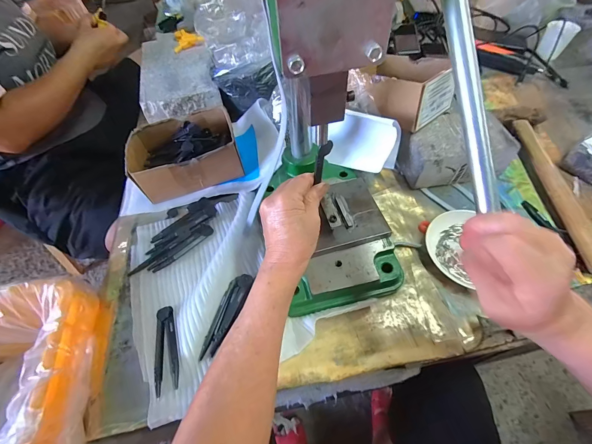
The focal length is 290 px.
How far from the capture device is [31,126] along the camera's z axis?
52.0 centimetres

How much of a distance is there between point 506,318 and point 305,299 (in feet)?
0.643

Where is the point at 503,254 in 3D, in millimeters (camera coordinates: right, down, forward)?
(131, 20, 183)

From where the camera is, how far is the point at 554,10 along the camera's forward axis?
69.1 cm

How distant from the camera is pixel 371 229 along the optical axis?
1.205 feet

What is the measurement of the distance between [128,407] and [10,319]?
0.199m

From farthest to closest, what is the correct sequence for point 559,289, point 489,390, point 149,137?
point 489,390
point 149,137
point 559,289

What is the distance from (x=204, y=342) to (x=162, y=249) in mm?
151

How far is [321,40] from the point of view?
0.626 feet

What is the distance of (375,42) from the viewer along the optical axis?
0.649 ft

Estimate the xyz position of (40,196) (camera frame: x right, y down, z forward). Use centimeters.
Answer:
(-52.9, -5.3, 59.8)

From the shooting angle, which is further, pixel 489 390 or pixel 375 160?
pixel 489 390

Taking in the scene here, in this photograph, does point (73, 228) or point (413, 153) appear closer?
point (413, 153)

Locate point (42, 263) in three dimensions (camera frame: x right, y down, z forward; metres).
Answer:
(-0.890, 0.147, 1.013)

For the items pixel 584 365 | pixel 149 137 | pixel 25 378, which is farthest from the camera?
pixel 149 137

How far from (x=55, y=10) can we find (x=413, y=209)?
7.318 feet

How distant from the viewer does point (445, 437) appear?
43.4cm

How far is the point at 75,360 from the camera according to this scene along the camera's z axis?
13.01 inches

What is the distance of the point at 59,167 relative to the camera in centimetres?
62.7

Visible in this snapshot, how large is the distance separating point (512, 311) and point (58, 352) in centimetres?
43.1

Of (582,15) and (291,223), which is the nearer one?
(291,223)

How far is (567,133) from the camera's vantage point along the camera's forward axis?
0.511 metres

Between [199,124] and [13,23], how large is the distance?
1.359 feet
